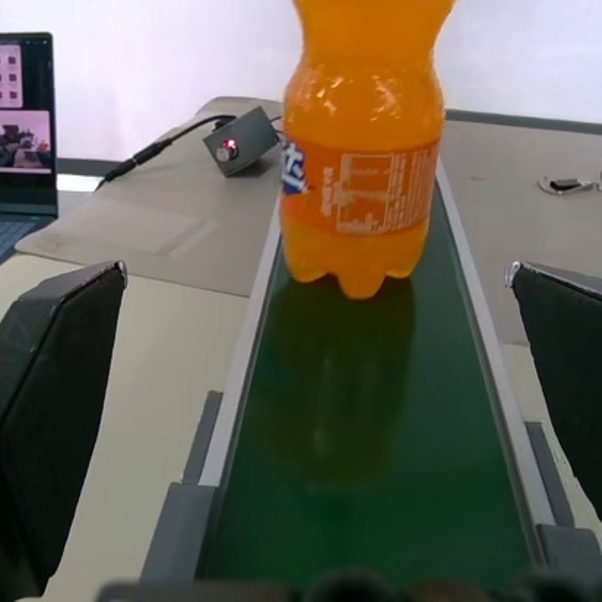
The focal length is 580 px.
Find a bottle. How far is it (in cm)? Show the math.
Location: (367, 149)
Endpoints: (285, 94), (443, 103)
Apparent span = √((443 − 285)² + (103 − 94)²) = 158 px
Actual span ≈ 6.0 cm
Distance = focal length × actual span ÷ apparent span = 580 × 6.0 ÷ 158 = 22.0 cm
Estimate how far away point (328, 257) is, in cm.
23.0
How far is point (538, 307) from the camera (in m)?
0.09
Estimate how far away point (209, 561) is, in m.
0.14
